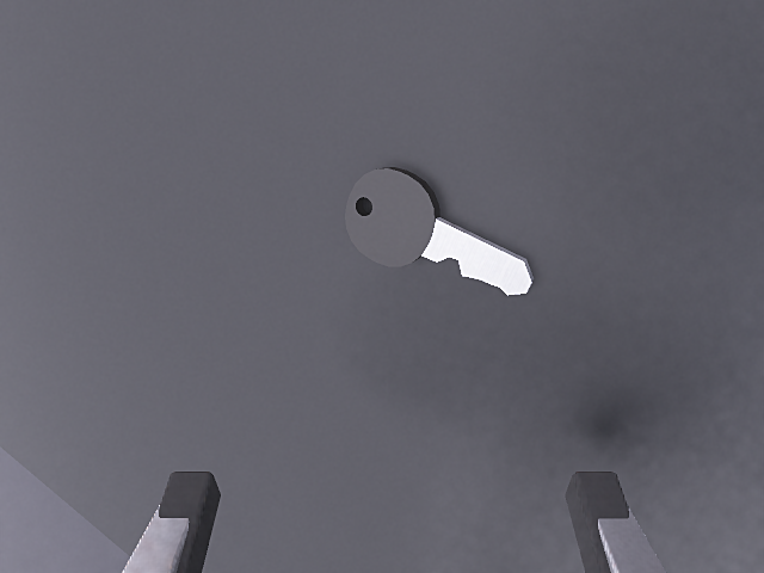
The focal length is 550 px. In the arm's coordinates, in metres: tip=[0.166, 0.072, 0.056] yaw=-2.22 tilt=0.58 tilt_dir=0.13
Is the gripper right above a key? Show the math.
Key: at (423, 232)
Going straight down, the gripper lands at: (439, 418)
Gap right in the image ≈ -0.004 m
Gap up in the image ≈ 0.043 m
Image right, in the arm's axes = (cos(yaw), sin(yaw)) = (cos(-2.22), sin(-2.22)) = (-0.605, -0.797)
Image up, in the arm's axes = (-sin(yaw), cos(yaw)) = (0.797, -0.605)
Move = gap right * image right + gap up * image up = -0.004 * (-0.605, -0.797) + 0.043 * (0.797, -0.605) = (0.037, -0.023) m
New position = tip + move = (0.166, 0.072) + (0.037, -0.023) = (0.203, 0.049) m
Length of the move = sqrt(0.037^2 + (-0.023)^2) = 0.044 m
Lined up (within 0.02 m)? 0.044 >= 0.02, so no
